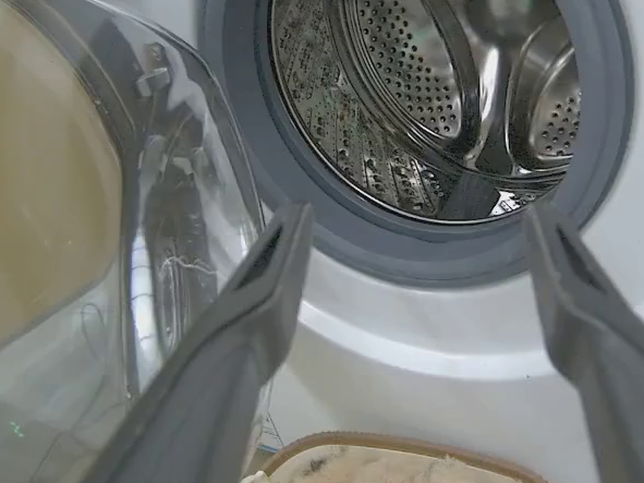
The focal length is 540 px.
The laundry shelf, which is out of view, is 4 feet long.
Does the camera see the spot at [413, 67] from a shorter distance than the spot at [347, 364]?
No.
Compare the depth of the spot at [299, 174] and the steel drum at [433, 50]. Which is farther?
The steel drum at [433, 50].
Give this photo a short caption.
Gripper facing an open front-loading washer
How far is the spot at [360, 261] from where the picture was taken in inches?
19.0 inches.
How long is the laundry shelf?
The laundry shelf is 4 feet long.
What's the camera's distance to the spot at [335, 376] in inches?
22.2 inches.
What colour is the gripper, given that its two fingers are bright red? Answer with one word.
Grey
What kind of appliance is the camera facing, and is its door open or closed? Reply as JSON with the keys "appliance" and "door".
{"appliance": "washing machine", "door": "open"}
